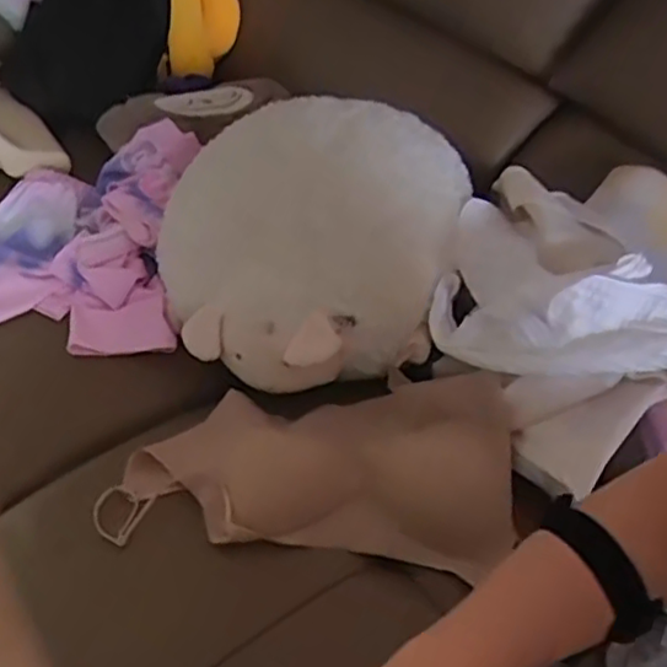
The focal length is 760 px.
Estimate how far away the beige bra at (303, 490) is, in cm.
71.4
